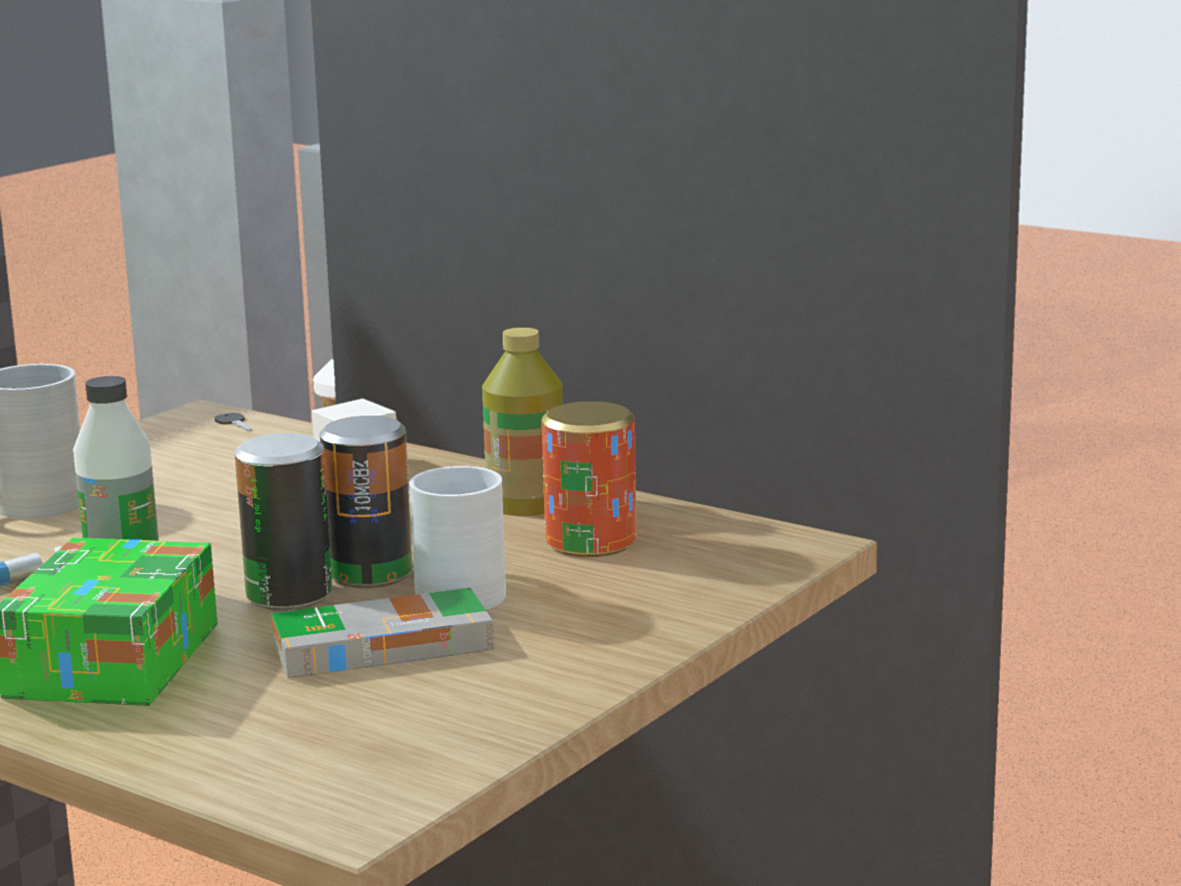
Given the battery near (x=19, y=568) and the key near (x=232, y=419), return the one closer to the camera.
The battery is closest.
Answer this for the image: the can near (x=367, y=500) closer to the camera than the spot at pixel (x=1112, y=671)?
Yes.
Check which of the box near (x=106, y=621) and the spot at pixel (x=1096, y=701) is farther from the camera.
The spot at pixel (x=1096, y=701) is more distant.
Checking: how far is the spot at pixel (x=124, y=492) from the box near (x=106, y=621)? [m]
Roughly 0.19 m.
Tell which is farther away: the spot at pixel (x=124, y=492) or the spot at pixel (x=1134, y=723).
The spot at pixel (x=1134, y=723) lies farther out.
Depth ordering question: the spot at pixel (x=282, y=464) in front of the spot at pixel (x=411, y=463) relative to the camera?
Yes.
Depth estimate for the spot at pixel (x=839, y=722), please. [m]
Looks like 2.02 m.
